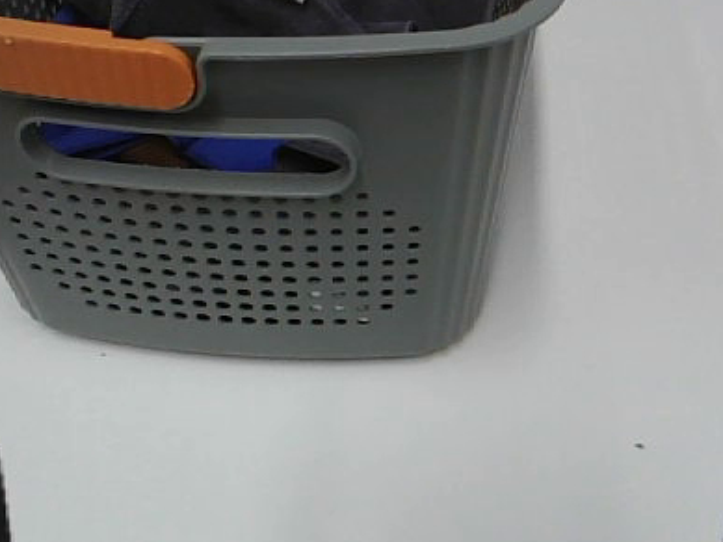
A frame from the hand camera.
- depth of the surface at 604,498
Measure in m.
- Around 0.39 metres.
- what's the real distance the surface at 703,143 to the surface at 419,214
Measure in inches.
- Around 10 inches.
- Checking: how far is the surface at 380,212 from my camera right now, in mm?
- Around 351 millimetres.
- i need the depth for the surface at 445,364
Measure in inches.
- Around 17 inches.
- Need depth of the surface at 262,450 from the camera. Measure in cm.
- Around 41 centimetres.
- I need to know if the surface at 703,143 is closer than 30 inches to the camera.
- Yes.
